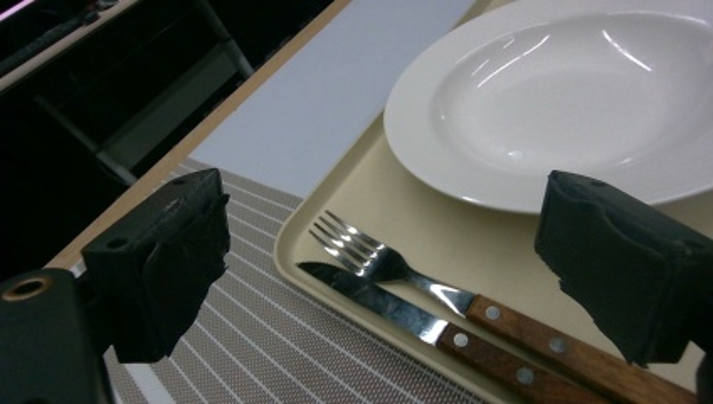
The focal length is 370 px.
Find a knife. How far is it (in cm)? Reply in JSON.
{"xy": [540, 386], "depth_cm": 13.5}
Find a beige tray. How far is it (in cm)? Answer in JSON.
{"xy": [464, 241], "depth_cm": 19.8}
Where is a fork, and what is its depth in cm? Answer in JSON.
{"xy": [367, 256], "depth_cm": 21.3}
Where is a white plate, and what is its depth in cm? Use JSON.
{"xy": [562, 86], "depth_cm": 24.9}
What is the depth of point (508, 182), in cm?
17.9
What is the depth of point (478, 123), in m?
0.26
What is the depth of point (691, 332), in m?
0.06
